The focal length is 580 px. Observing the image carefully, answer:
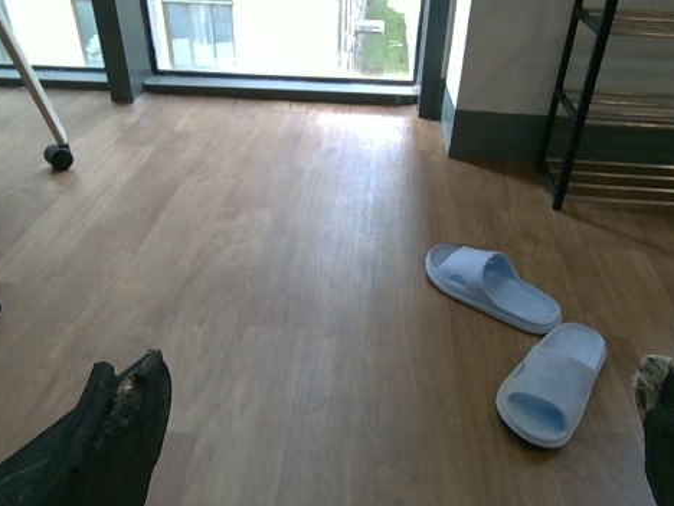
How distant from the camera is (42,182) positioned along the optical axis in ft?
4.01

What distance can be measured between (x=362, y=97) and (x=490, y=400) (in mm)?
1059

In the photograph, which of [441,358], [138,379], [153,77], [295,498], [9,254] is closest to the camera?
[138,379]

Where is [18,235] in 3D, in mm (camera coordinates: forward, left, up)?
(1046, 579, 32)

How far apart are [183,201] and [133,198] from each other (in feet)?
0.35

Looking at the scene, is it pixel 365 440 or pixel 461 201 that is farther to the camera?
pixel 461 201

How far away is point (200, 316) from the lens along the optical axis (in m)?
0.86

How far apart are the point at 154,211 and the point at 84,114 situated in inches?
23.80

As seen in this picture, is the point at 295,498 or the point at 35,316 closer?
the point at 295,498

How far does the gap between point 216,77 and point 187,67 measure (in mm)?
122

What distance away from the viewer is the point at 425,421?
2.289 feet

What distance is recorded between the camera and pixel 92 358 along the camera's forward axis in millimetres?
787

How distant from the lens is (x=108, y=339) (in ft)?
2.69

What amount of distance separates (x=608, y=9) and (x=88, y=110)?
1.28 m

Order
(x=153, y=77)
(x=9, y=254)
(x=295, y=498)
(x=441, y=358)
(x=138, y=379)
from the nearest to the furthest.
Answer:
(x=138, y=379)
(x=295, y=498)
(x=441, y=358)
(x=9, y=254)
(x=153, y=77)

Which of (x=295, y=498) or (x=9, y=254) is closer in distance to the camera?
(x=295, y=498)

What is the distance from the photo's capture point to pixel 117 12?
147.2 cm

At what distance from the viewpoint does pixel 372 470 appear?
2.116 feet

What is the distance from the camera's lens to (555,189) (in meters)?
1.11

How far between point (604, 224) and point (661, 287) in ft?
0.61

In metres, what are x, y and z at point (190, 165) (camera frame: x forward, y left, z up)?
(1.276, 0.323, 0.195)

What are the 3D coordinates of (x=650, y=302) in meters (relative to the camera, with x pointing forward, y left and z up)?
(0.871, -0.482, -0.075)

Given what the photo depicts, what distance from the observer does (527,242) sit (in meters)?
1.00
